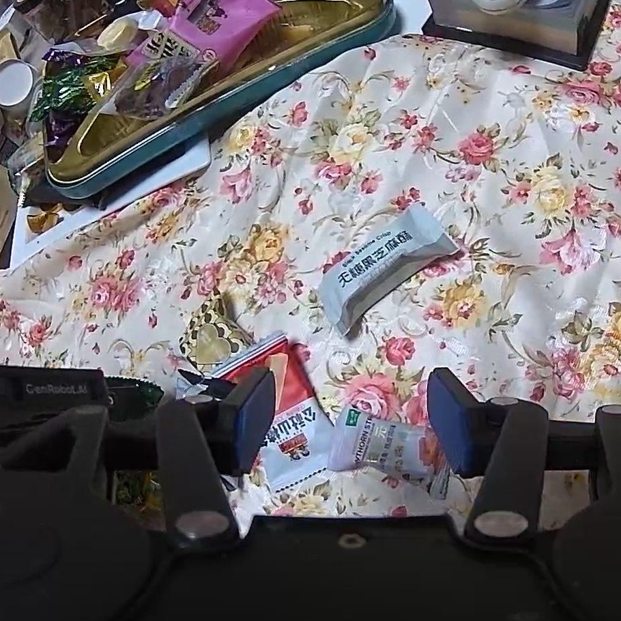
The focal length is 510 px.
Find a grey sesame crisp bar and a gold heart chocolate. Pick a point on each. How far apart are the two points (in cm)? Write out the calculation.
Grey sesame crisp bar: pixel (384, 271), depth ≈ 26.9 cm
Gold heart chocolate: pixel (210, 336), depth ≈ 28.5 cm
Difference in the image plane ≈ 10.7 cm
Depth difference = 28.5 − 26.9 = 1.6 cm
Total distance = √(difference in the image plane² + depth difference²) = √(10.7² + 1.6²) = 10.8 cm
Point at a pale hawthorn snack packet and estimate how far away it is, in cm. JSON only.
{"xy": [384, 448], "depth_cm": 23.7}
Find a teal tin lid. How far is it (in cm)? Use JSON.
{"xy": [220, 114], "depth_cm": 34.7}
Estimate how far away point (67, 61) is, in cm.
38.6
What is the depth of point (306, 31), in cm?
36.3
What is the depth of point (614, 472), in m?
0.065
